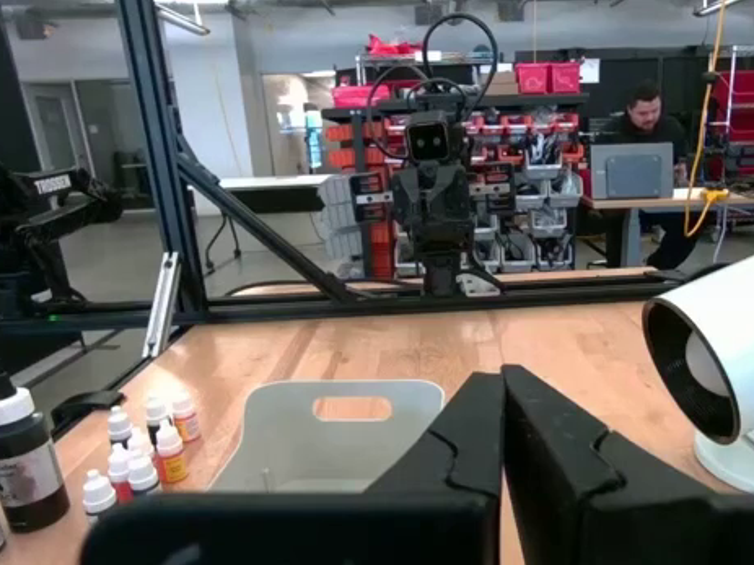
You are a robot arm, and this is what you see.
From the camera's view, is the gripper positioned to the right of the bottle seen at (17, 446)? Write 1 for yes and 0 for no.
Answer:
1
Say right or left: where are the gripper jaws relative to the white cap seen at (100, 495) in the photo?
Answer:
right
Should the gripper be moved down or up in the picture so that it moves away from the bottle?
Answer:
up
